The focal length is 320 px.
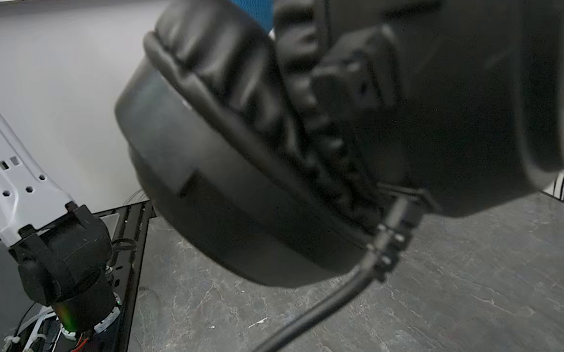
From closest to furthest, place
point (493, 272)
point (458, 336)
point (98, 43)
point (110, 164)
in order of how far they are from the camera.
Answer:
point (458, 336), point (493, 272), point (98, 43), point (110, 164)

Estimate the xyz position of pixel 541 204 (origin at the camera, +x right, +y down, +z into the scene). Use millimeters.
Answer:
(448, 47, 528)

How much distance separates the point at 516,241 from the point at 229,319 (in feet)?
1.411

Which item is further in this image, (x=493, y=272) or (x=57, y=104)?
(x=57, y=104)

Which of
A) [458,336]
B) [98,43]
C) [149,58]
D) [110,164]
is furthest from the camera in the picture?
[110,164]

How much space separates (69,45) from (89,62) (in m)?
0.036

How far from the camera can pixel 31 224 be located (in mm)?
340

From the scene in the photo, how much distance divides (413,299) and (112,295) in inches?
15.38

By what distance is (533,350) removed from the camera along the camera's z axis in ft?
1.030

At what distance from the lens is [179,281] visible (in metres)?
0.480

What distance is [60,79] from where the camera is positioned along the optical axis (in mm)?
604

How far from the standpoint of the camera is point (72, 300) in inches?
14.89

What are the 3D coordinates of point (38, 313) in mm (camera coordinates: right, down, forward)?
(-343, 183, 460)

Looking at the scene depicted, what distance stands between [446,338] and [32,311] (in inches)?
21.73

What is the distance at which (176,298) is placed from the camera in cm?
45.2

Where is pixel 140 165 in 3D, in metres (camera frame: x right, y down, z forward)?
(-0.039, -0.002, 0.092)

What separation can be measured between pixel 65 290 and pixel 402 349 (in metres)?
0.372

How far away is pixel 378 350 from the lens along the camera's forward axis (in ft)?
1.114

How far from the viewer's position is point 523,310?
1.173 ft

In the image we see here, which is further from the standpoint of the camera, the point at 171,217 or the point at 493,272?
the point at 493,272

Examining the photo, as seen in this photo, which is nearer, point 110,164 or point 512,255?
point 512,255

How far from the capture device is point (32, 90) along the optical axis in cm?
59.9

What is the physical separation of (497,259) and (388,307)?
0.182m
